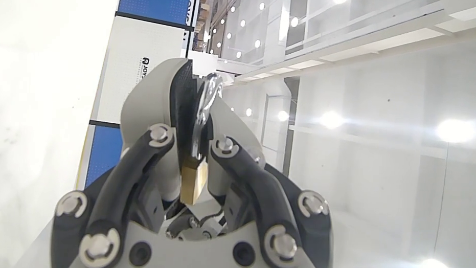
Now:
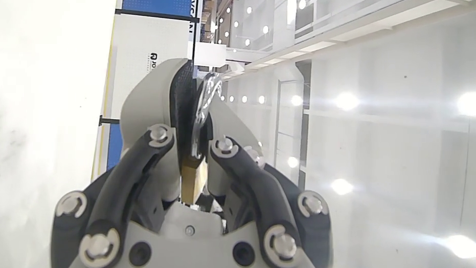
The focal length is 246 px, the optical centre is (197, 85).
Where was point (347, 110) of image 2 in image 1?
[331, 128]
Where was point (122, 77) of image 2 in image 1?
[112, 80]
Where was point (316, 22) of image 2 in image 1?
[307, 40]
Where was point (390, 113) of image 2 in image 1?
[372, 134]
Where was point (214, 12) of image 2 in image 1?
[208, 22]
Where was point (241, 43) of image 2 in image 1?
[232, 55]
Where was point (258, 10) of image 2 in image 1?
[251, 24]
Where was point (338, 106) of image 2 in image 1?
[322, 124]
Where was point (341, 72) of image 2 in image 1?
[327, 91]
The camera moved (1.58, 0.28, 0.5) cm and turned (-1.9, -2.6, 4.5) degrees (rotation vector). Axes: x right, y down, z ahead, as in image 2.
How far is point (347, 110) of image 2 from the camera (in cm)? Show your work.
In image 1: (331, 128)
Lens distortion: small
Without the rotation = (331, 128) rotated by (1.9, 2.6, -4.5) degrees = (348, 109)
Parallax in x = 348 - 347 = 1 px, too small to triangulate
Depth by eye ~ 746.0 cm
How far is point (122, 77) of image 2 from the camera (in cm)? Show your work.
In image 1: (112, 80)
Lens distortion: small
Without the rotation = (112, 80) rotated by (1.9, 2.6, -4.5) degrees = (124, 78)
Parallax in x = 124 - 122 = 2 px, too small to triangulate
Depth by eye ~ 317.8 cm
